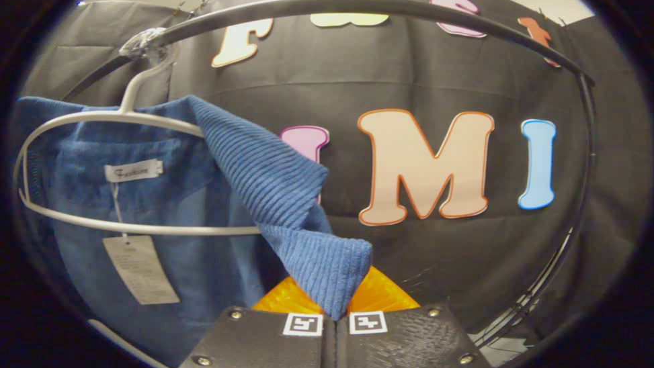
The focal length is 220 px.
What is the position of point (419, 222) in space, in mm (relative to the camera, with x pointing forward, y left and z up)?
(495, -230, -114)

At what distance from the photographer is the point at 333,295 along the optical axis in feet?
0.29

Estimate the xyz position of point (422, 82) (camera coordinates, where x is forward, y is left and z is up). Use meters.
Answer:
(0.436, -0.236, 0.279)

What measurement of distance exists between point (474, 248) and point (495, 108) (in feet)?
1.43

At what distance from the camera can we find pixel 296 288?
100 millimetres

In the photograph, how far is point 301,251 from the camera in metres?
0.11

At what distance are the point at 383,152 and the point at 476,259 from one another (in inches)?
17.85

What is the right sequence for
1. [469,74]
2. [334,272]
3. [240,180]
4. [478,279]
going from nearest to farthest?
1. [334,272]
2. [240,180]
3. [469,74]
4. [478,279]

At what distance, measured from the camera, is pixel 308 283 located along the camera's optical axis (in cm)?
9.8

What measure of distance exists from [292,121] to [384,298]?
19.69 inches

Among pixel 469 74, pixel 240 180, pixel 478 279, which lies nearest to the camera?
pixel 240 180

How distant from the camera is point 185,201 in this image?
143mm

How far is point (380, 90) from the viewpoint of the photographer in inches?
18.04

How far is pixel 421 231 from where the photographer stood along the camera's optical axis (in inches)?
19.58

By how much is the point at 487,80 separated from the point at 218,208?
2.175ft

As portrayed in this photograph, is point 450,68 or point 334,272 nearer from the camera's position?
point 334,272

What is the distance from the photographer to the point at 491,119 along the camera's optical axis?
40.7 centimetres

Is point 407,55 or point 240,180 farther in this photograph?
point 407,55

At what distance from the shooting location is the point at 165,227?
0.13m

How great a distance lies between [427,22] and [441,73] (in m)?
0.22

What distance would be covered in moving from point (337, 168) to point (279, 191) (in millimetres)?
395

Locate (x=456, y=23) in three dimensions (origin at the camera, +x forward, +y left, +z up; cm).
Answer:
(9.8, -10.1, 14.0)
